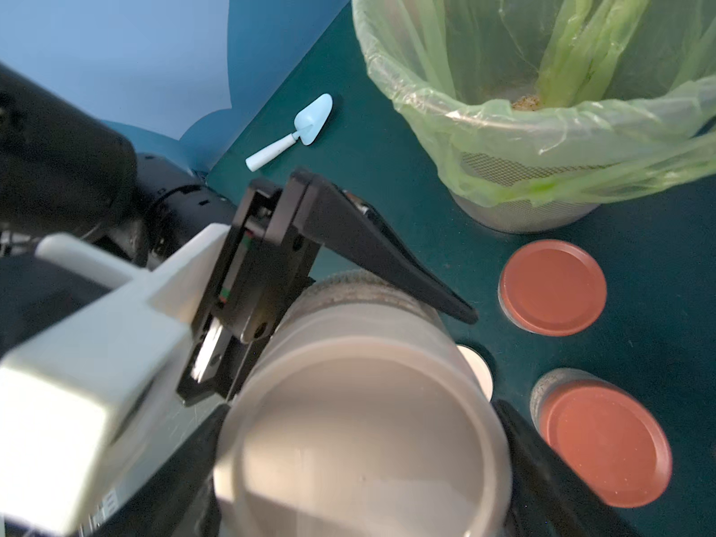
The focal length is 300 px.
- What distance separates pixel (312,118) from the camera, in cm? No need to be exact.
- Roughly 55 centimeters from the viewpoint.
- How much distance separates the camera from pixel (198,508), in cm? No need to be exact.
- Close to 8 centimeters.
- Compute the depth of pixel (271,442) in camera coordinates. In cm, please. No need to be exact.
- Roughly 8 centimeters.
